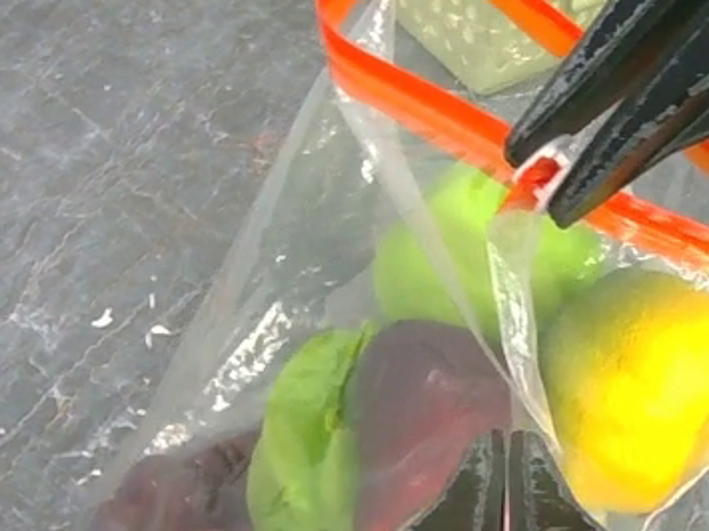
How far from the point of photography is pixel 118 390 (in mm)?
392

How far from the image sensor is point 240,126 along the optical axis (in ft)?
1.634

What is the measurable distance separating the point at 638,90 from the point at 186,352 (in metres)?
0.287

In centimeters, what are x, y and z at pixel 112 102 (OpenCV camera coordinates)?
(-12.5, -8.5, 50.3)

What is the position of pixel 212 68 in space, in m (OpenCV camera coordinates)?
(-0.077, -0.110, 0.526)

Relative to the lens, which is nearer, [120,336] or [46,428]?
[46,428]

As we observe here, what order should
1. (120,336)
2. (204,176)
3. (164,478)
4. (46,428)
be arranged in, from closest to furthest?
(164,478) < (46,428) < (120,336) < (204,176)

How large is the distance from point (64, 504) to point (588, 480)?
226 millimetres

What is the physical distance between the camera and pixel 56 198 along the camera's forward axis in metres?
0.457

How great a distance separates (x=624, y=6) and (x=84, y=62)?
0.427 m

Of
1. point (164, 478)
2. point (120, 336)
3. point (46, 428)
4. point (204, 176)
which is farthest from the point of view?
point (204, 176)

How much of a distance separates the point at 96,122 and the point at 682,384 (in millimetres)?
375

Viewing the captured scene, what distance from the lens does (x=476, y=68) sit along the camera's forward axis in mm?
512

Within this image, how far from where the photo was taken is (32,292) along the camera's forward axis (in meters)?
0.422

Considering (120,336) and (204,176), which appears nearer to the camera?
(120,336)

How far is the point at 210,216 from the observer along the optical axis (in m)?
0.456

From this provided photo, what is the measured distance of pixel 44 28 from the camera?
0.537 metres

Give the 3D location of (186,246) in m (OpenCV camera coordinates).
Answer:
(-0.079, -0.008, 0.444)

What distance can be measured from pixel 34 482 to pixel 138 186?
0.163m

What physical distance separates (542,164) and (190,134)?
34.7 cm

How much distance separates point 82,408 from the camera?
0.385m

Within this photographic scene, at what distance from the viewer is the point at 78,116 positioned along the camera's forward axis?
494 millimetres
